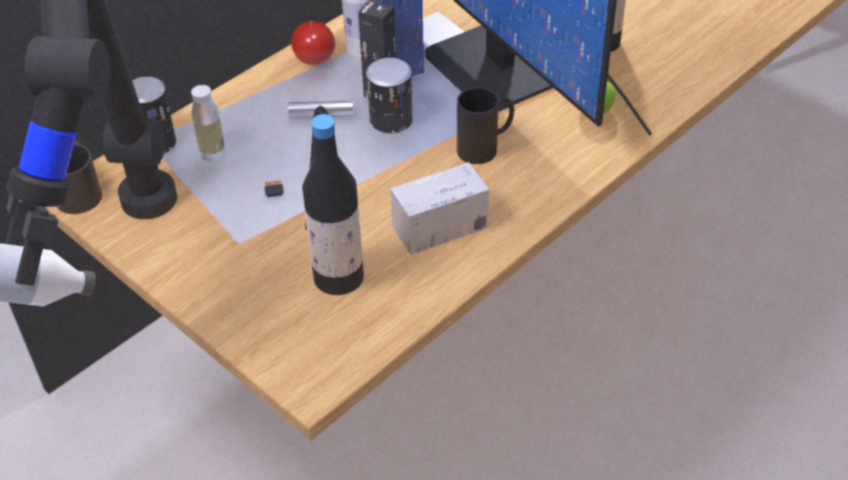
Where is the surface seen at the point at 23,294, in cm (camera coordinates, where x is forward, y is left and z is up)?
(137.5, 47.3, -6.4)

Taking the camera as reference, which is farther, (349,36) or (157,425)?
(157,425)

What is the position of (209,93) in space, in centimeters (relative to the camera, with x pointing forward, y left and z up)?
(185.1, 34.1, 23.3)

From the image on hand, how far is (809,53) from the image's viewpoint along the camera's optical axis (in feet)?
11.11

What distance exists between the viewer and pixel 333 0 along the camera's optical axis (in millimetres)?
2614

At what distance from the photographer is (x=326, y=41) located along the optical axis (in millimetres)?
2066

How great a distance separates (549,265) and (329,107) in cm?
99.2

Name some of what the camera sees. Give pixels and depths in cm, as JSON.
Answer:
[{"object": "mug", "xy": [480, 124], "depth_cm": 185.4}, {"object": "box", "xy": [439, 208], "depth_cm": 173.2}]

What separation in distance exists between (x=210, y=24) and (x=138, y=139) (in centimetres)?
69.5

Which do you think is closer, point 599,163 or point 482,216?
point 482,216

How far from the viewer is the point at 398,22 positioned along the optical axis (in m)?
1.99

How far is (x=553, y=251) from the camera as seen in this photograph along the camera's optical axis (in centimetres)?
284.8

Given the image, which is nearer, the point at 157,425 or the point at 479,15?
the point at 479,15

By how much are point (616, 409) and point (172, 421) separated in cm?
95.9

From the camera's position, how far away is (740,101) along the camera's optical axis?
10.627 ft

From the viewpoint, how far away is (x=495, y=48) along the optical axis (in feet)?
6.78

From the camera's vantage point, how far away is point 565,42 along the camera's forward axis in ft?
6.04

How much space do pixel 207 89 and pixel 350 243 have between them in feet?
1.31
